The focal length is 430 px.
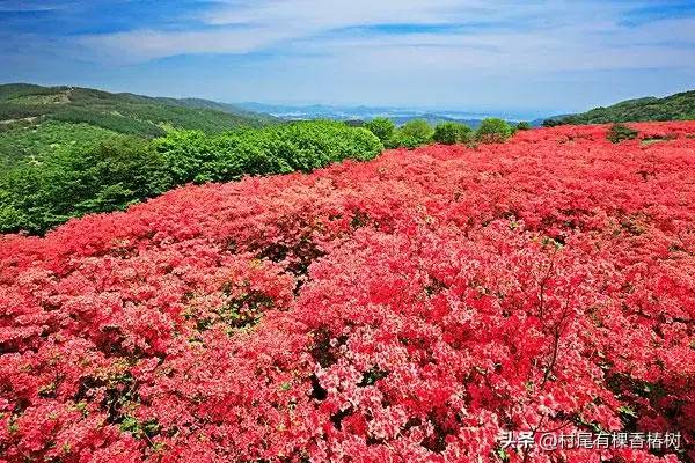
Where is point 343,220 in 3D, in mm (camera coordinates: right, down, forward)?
(-119, -322, 12523)

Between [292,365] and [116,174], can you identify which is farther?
[116,174]

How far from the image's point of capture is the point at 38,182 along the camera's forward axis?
2480 cm

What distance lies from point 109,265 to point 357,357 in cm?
757

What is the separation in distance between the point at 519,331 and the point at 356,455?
2.74 m

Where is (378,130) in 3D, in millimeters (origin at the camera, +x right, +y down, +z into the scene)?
(4445, -14677, 61969)

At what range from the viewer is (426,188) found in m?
15.0

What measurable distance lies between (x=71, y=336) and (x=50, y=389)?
3.93ft

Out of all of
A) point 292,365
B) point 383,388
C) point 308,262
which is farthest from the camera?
point 308,262

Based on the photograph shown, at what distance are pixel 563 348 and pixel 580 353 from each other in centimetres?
103

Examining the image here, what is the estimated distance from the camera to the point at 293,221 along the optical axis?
497 inches

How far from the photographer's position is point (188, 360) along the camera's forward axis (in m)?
6.89

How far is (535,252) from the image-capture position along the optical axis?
6797 mm

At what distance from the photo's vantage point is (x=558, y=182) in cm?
1352

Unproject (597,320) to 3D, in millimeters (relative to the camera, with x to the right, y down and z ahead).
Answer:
(4017, 1426, 6887)

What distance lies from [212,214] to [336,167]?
8.19 metres

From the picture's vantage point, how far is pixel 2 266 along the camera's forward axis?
1094cm

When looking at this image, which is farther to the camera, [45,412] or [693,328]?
[693,328]

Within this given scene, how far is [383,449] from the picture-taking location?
4.38m

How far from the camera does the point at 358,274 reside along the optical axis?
7.92 metres

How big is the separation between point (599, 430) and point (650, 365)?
1392mm

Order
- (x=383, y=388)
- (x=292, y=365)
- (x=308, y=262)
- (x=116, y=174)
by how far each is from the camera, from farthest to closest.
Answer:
1. (x=116, y=174)
2. (x=308, y=262)
3. (x=292, y=365)
4. (x=383, y=388)
